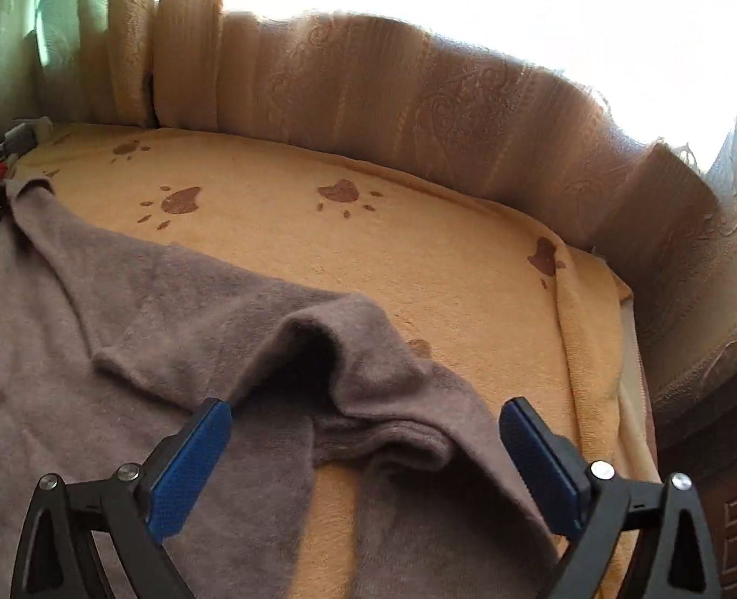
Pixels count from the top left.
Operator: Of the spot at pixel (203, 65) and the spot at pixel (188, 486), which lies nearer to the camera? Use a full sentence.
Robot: Of the two, the spot at pixel (203, 65) and the spot at pixel (188, 486), the one nearest the camera is the spot at pixel (188, 486).
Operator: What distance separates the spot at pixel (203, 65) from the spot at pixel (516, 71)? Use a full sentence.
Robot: Going straight from the spot at pixel (203, 65) to the spot at pixel (516, 71) covers 32.9cm.
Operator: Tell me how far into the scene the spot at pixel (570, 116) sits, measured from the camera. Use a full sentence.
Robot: Looking through the camera, the spot at pixel (570, 116) is about 23.2cm away.
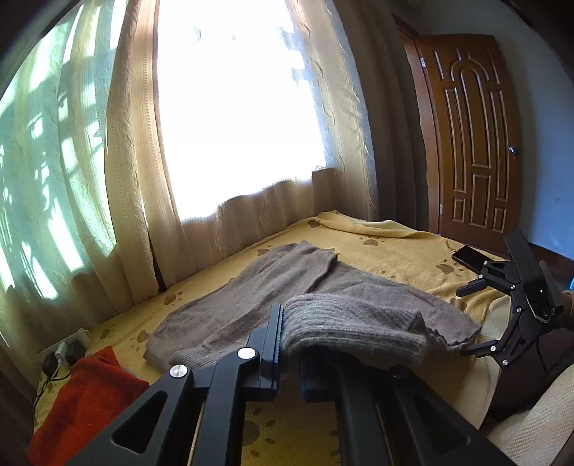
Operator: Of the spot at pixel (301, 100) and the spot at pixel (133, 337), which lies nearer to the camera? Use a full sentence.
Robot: Of the two, the spot at pixel (301, 100) and the spot at pixel (133, 337), the one nearest the camera is the spot at pixel (133, 337).
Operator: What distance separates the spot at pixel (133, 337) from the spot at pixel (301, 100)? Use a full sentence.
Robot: Going straight from the spot at pixel (133, 337) to the spot at pixel (301, 100) covers 84.9cm.
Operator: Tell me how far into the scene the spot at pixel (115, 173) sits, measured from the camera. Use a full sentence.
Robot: Looking through the camera, the spot at pixel (115, 173) is about 34.1cm away.
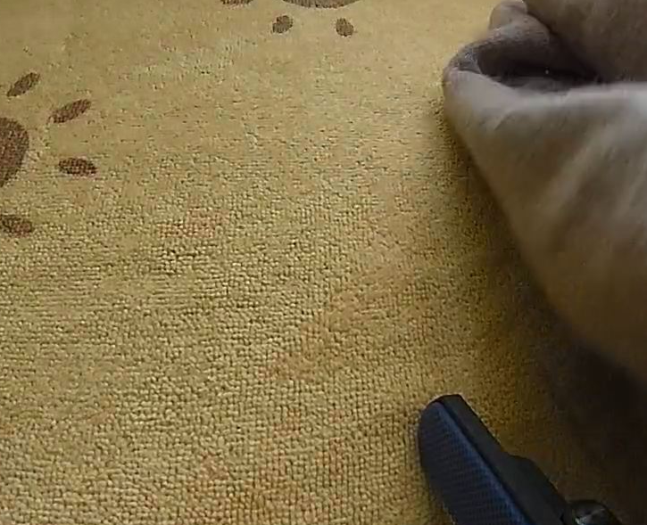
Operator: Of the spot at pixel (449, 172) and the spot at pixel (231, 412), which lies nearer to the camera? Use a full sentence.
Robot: Of the two, the spot at pixel (449, 172) and the spot at pixel (231, 412), the one nearest the camera is the spot at pixel (231, 412).
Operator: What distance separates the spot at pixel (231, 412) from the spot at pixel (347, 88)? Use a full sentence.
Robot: Going straight from the spot at pixel (231, 412) to the spot at pixel (347, 88) covers 11.9cm.
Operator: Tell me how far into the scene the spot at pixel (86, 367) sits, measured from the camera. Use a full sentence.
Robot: Looking through the camera, the spot at pixel (86, 367) is about 11.3cm away.
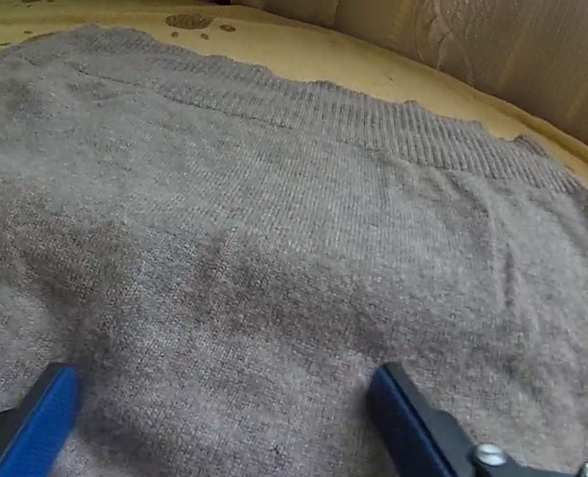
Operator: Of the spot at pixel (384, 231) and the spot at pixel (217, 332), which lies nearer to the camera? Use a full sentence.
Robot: Of the two, the spot at pixel (384, 231) and the spot at pixel (217, 332), the one nearest the camera is the spot at pixel (217, 332).
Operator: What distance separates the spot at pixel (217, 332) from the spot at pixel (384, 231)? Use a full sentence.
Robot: Going straight from the spot at pixel (217, 332) to the spot at pixel (384, 231) covers 7.4cm.
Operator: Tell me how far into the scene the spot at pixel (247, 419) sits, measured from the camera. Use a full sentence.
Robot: Looking through the camera, the spot at pixel (247, 419) is about 10.1cm away.
